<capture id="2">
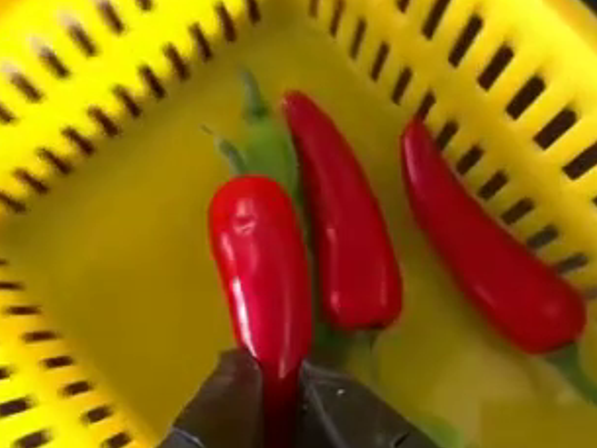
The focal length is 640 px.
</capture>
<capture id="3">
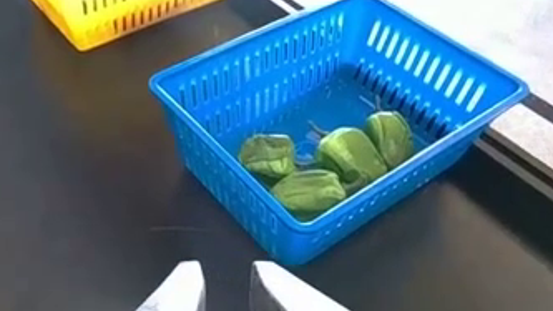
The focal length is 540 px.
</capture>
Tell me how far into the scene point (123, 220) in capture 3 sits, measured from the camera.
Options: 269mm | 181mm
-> 269mm
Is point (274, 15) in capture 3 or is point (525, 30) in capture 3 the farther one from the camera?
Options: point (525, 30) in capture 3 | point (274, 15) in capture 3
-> point (525, 30) in capture 3
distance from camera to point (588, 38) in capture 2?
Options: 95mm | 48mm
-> 95mm
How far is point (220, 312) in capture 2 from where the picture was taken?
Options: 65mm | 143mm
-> 143mm
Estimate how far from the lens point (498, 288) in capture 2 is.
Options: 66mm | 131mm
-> 131mm
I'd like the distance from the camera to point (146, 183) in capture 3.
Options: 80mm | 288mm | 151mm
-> 288mm
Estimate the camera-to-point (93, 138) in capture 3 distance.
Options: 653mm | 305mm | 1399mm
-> 305mm
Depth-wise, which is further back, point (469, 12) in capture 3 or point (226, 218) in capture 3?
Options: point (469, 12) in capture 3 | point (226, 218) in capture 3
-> point (469, 12) in capture 3
